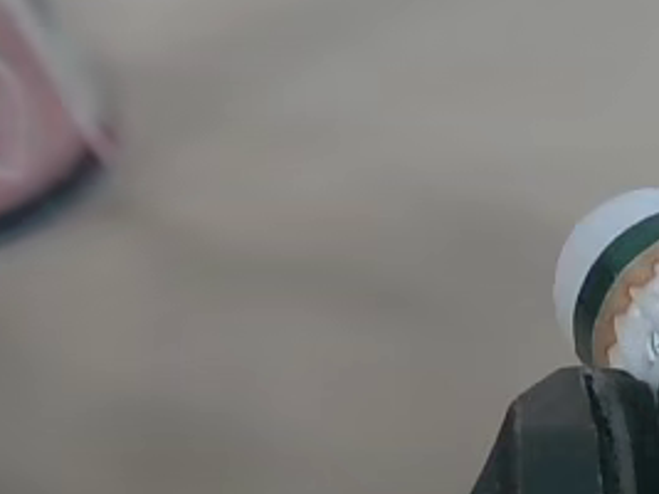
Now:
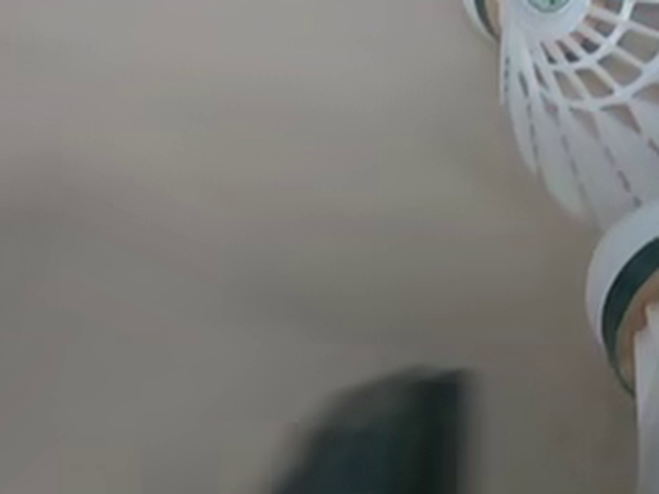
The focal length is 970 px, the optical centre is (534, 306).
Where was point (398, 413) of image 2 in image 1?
on the gripper
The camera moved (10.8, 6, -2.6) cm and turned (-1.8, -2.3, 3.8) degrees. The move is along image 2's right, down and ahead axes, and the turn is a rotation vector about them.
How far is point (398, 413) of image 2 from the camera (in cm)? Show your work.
Same point in image 1: it moves with the camera, so can't triangulate
Depth ≈ 7.6 cm
